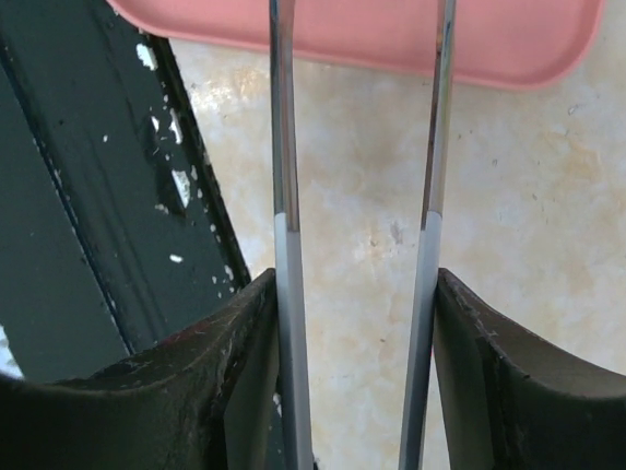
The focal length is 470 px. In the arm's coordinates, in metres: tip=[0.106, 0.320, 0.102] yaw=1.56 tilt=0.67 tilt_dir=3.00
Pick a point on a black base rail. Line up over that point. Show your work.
Black base rail: pixel (40, 163)
Where the gripper would land: (343, 216)
Offset right in the image ≈ -0.136 m
Offset up in the image ≈ 0.028 m
Image right, in the arm's axes = (cos(yaw), sin(yaw)) = (cos(1.56), sin(1.56)) = (0.011, 1.000)
Image up, in the arm's axes = (-sin(yaw), cos(yaw)) = (-1.000, 0.011)
Move = offset right * image right + offset up * image up = -0.136 * (0.011, 1.000) + 0.028 * (-1.000, 0.011) = (-0.029, -0.136) m
Goal = tip + move = (0.106, 0.320) + (-0.029, -0.136) = (0.077, 0.184) m
Distance to move = sqrt((-0.029)^2 + (-0.136)^2) = 0.139 m
Already lined up (within 0.02 m)? 0.139 >= 0.02, so no
